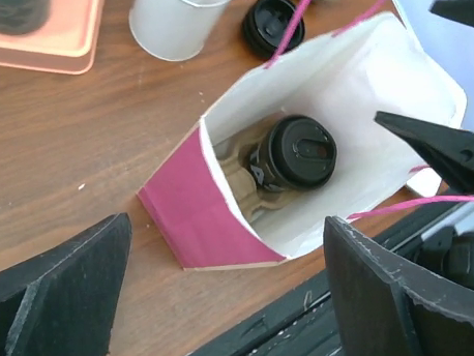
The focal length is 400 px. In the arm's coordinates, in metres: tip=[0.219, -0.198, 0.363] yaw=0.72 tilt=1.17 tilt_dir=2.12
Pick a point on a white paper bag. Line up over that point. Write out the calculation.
White paper bag: pixel (365, 102)
Going straight down, the gripper lands at: (119, 262)
Gap right in the image ≈ 0.210 m
Gap up in the image ≈ 0.154 m
Image right, in the arm's axes = (cos(yaw), sin(yaw)) = (cos(0.72), sin(0.72)) = (0.752, 0.659)
Image up, in the arm's axes = (-sin(yaw), cos(yaw)) = (-0.659, 0.752)
Move = gap right × image right + gap up × image up = 0.210 × (0.752, 0.659) + 0.154 × (-0.659, 0.752) = (0.056, 0.254) m
New position = tip + move = (0.219, -0.198) + (0.056, 0.254) = (0.275, 0.056) m
Length of the move = √(0.056² + 0.254²) = 0.260 m
Already lined up (within 0.02 m)? 0.260 ≥ 0.02, so no
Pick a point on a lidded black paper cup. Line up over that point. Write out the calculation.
Lidded black paper cup: pixel (295, 152)
Going straight down, the gripper lands at: (119, 262)
Gap right in the image ≈ 0.163 m
Gap up in the image ≈ 0.115 m
Image right, in the arm's axes = (cos(yaw), sin(yaw)) = (cos(0.72), sin(0.72)) = (0.752, 0.659)
Image up, in the arm's axes = (-sin(yaw), cos(yaw)) = (-0.659, 0.752)
Move = gap right × image right + gap up × image up = 0.163 × (0.752, 0.659) + 0.115 × (-0.659, 0.752) = (0.047, 0.194) m
New position = tip + move = (0.219, -0.198) + (0.047, 0.194) = (0.266, -0.004) m
Length of the move = √(0.047² + 0.194²) = 0.200 m
Already lined up (within 0.02 m)? 0.200 ≥ 0.02, so no
